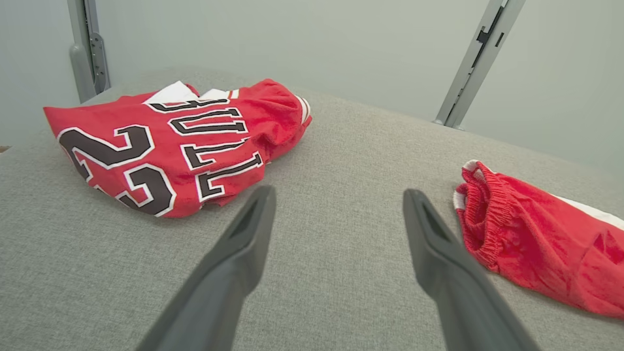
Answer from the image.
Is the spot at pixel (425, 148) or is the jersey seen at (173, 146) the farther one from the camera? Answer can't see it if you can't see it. the spot at pixel (425, 148)
